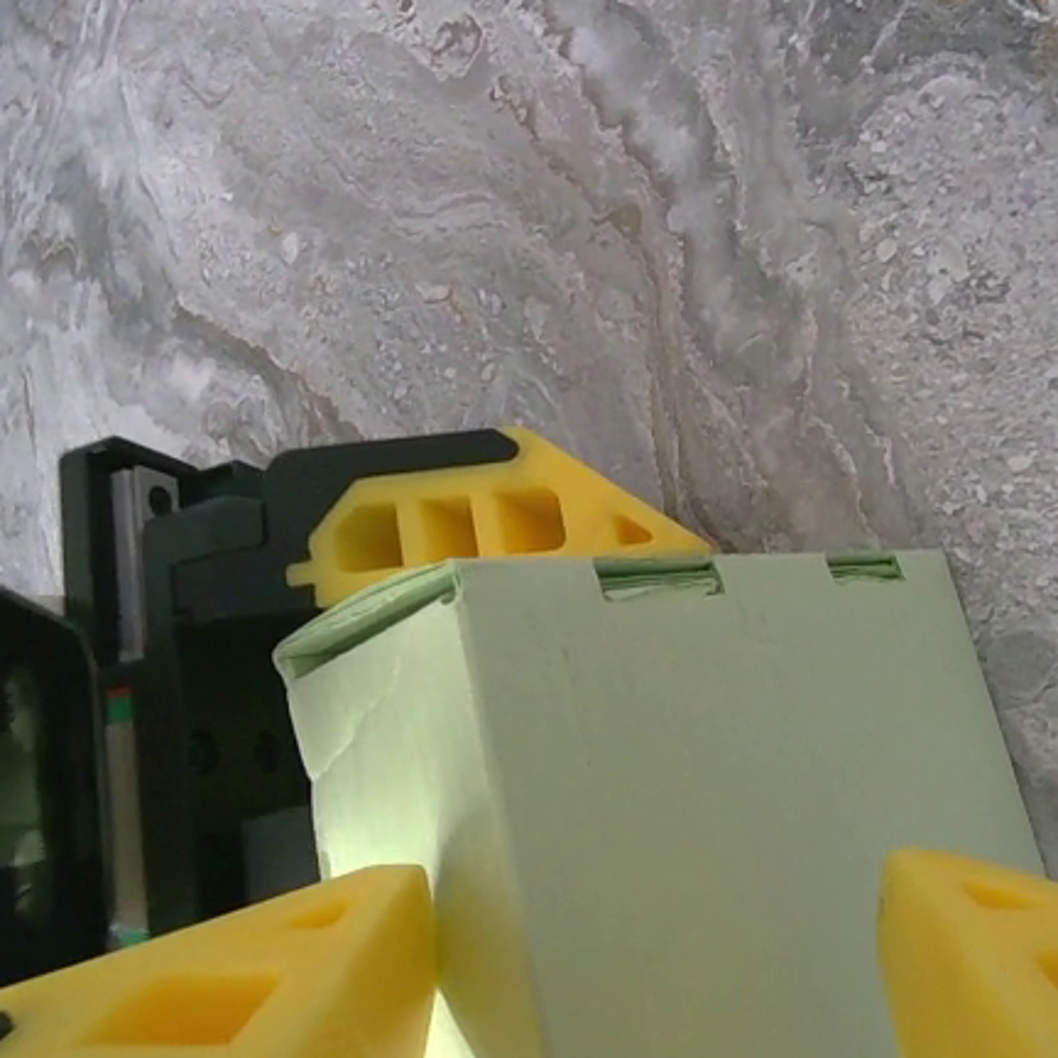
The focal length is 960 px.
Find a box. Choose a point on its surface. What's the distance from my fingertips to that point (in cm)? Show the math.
Where the fingertips would meet: pixel (655, 899), depth ≈ 9.3 cm
Box: pixel (655, 770), depth ≈ 10.3 cm
Ahead = object depth - fingertip depth = 10.3 - 9.3 = 1.0 cm
Right of the fingertips ≈ 0.0 cm
Down from the fingertips ≈ -1.0 cm
Straight-line distance = sqrt(ahead^2 + right^2 + down^2) = sqrt(1.0^2 + 0.0^2 + (-1.0)^2) = 1.4 cm
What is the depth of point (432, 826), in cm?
9.9
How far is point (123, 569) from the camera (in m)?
0.15
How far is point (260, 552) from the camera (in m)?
0.14
